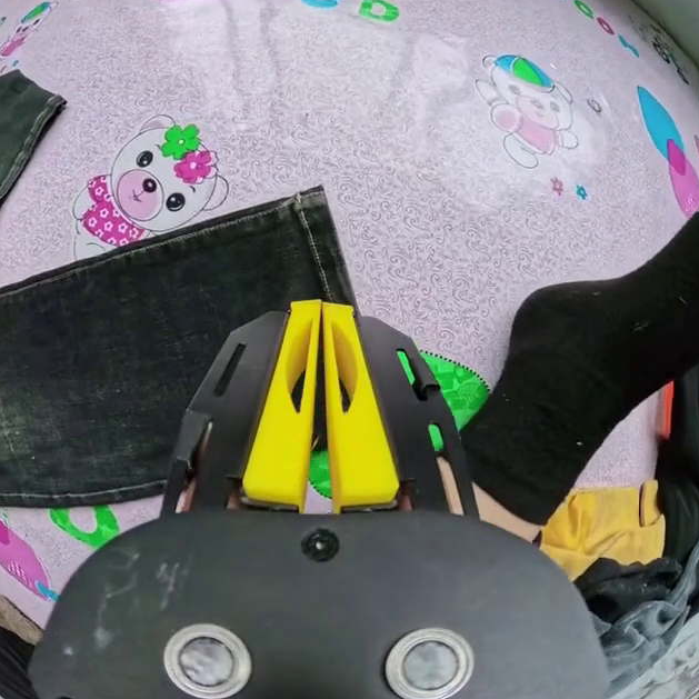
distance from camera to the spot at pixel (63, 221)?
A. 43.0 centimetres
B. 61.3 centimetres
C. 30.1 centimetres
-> C. 30.1 centimetres
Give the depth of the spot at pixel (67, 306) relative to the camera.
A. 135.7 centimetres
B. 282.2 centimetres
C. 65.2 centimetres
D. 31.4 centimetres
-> D. 31.4 centimetres
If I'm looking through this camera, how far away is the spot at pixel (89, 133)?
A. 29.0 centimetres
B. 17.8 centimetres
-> A. 29.0 centimetres
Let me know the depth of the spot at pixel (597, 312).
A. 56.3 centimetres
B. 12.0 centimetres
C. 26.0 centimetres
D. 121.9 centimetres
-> C. 26.0 centimetres
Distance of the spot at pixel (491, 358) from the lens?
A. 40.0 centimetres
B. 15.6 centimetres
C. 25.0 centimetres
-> A. 40.0 centimetres
